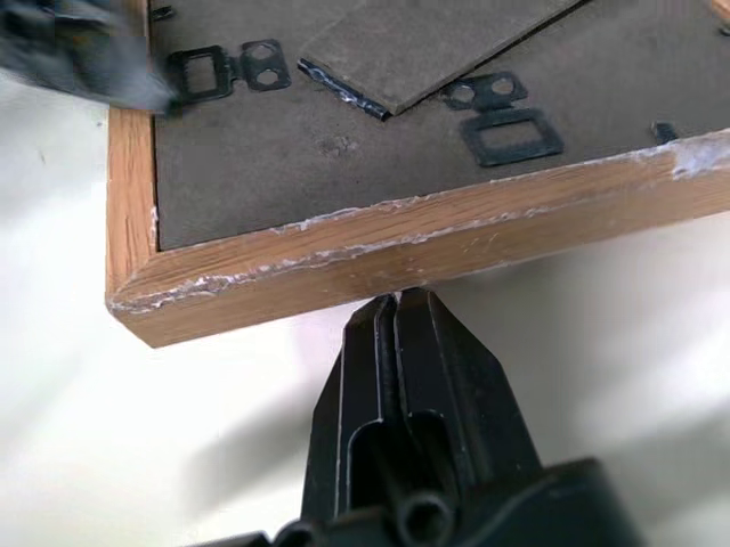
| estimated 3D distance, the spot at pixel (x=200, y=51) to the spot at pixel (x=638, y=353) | 13.7 centimeters |
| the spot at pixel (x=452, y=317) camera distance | 8.4 centimeters |
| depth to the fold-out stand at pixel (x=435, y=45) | 11.4 centimeters |
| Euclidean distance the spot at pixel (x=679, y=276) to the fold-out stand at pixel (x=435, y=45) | 8.9 centimeters |
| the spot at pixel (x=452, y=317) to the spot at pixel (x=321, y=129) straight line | 5.2 centimeters |
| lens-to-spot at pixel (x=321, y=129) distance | 10.3 centimeters |
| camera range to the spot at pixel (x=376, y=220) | 8.3 centimeters |
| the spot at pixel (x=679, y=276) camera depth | 11.9 centimeters |
